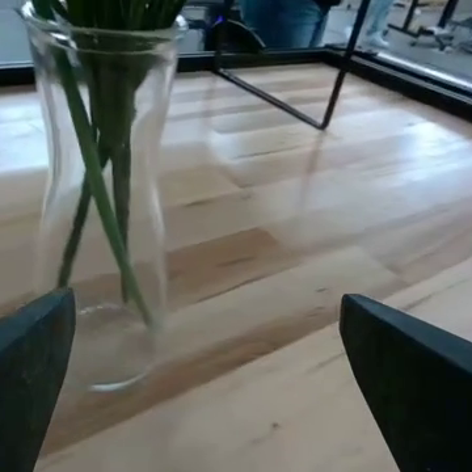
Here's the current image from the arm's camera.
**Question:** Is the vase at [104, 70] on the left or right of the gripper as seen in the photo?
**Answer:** left

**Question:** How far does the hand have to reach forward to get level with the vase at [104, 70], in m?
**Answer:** 0.028

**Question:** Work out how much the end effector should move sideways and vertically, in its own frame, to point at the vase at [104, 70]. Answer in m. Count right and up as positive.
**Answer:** -0.030, 0.059

